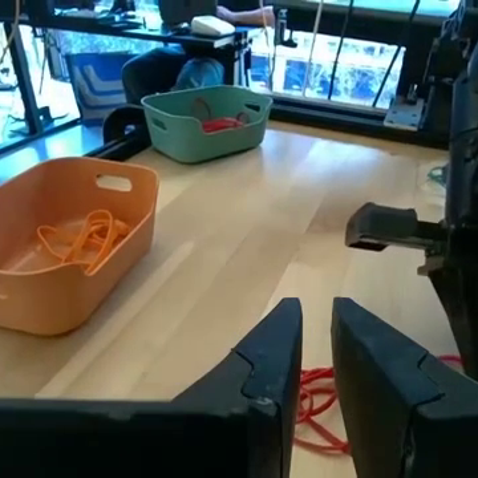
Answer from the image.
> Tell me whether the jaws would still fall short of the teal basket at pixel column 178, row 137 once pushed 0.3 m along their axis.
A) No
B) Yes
B
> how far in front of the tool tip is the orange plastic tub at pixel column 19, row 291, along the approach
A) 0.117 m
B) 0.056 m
A
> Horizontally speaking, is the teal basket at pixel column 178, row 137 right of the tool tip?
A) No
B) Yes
A
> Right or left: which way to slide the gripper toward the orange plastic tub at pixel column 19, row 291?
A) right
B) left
B
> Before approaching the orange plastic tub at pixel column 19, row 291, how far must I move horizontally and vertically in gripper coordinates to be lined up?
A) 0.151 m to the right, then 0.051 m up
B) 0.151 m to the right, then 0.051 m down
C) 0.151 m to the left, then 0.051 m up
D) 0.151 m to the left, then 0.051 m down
D
